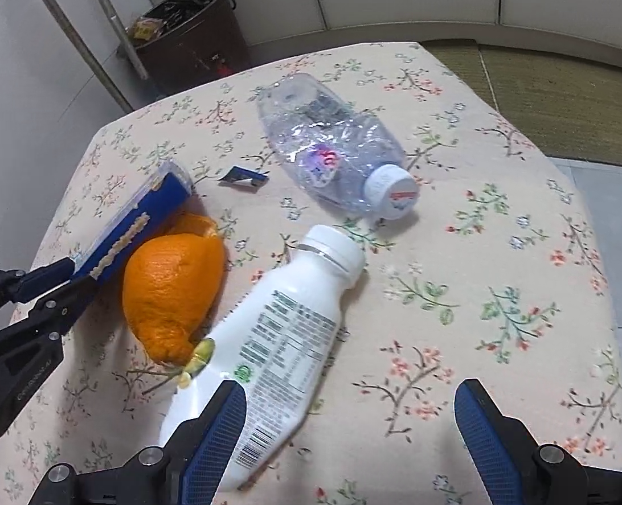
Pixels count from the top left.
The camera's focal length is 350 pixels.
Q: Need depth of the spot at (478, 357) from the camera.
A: About 17.0 centimeters from the camera.
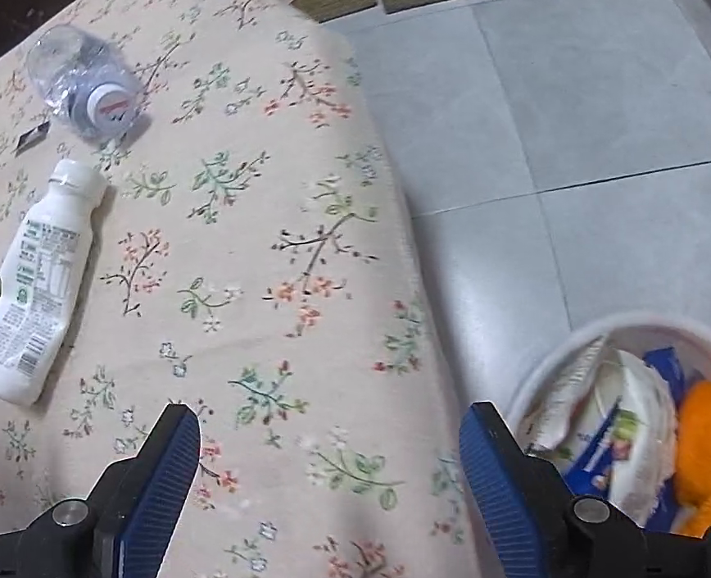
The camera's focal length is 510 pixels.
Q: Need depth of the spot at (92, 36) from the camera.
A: About 36.0 centimeters from the camera.
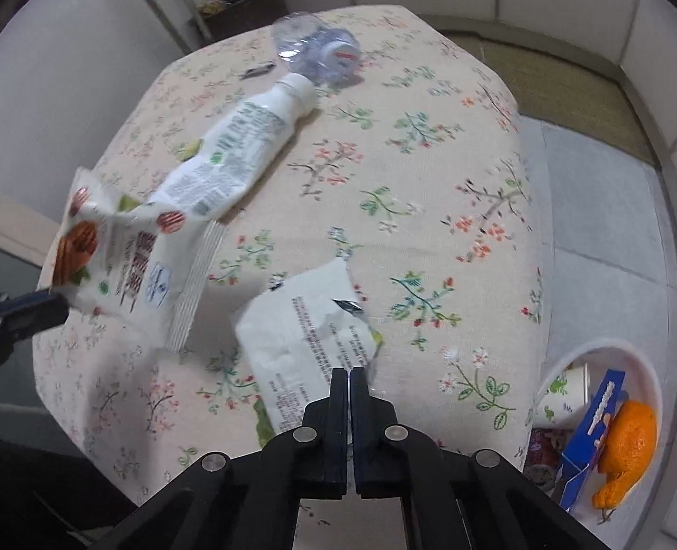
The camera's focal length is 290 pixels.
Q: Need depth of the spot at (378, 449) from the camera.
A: About 7.3 centimeters from the camera.
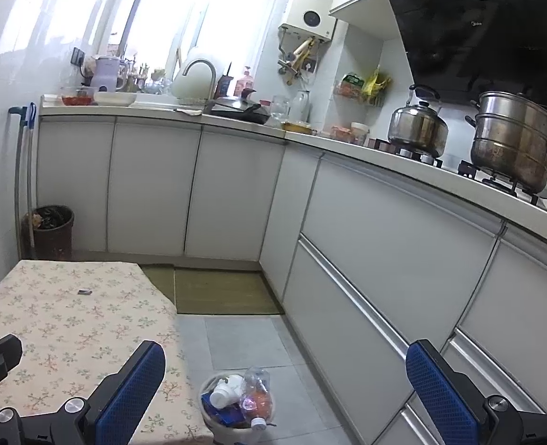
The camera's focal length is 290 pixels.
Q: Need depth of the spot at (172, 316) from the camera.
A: About 70.5 centimeters from the camera.
